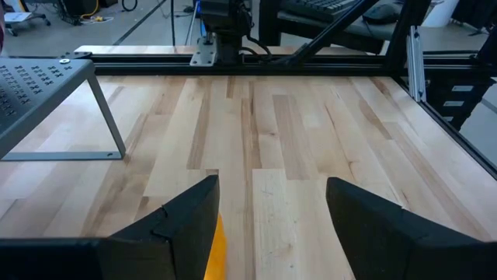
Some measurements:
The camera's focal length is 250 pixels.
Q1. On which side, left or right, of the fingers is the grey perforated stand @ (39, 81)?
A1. Left.

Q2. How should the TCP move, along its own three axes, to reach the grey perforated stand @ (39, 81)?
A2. Left: 204 mm, up: 30 mm, forward: 135 mm.

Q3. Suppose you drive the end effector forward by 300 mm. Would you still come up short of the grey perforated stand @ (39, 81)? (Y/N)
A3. N

